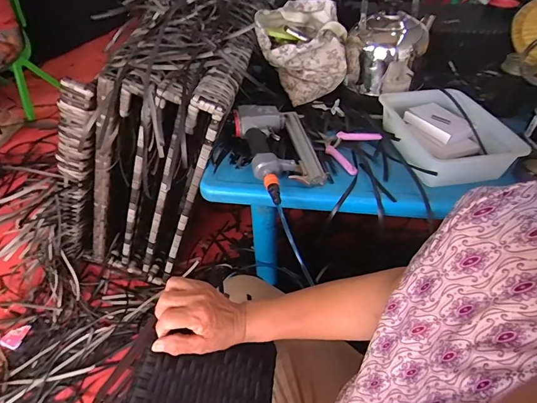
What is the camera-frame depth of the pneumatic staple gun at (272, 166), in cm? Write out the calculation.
Edges: (236, 109), (280, 205)
Physical span across the line of sight ≈ 21.7 cm
Apparent span = √((280 - 236)² + (205 - 109)²) = 106 px
Focal length ≈ 360 px
Depth = focal length · physical span / apparent span = 360 · 21.7 / 106 = 73.7 cm
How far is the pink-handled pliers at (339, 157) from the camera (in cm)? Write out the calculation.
Edges: (315, 140), (378, 140)
Physical span across the line of sight ≈ 13.6 cm
Apparent span = 378 - 315 = 63 px
Depth = focal length · physical span / apparent span = 360 · 13.6 / 63 = 77.7 cm
